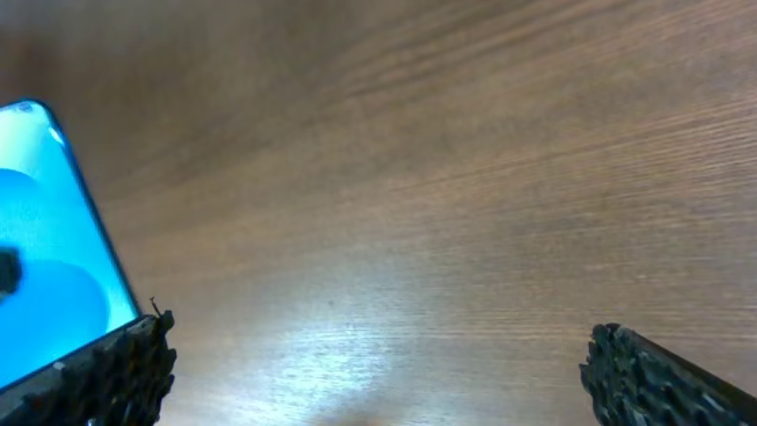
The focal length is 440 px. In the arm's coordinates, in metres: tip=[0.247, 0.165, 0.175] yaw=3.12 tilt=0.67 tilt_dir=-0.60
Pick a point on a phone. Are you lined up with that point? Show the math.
Phone: pixel (25, 208)
Going straight down, the gripper lands at: (567, 223)
Gap right in the image: about -0.196 m
Gap up in the image: about 0.013 m
Image right, in the arm's axes = (cos(yaw), sin(yaw)) = (cos(3.12), sin(3.12)) = (-1.000, 0.022)
Image up, in the arm's axes = (-sin(yaw), cos(yaw)) = (-0.022, -1.000)
Move = gap right * image right + gap up * image up = -0.196 * (-1.000, 0.022) + 0.013 * (-0.022, -1.000) = (0.196, -0.017) m
Goal = tip + move = (0.247, 0.165) + (0.196, -0.017) = (0.443, 0.148) m
Length of the move = sqrt(0.196^2 + (-0.017)^2) = 0.197 m
Lined up (within 0.02 m)? 0.197 >= 0.02, so no
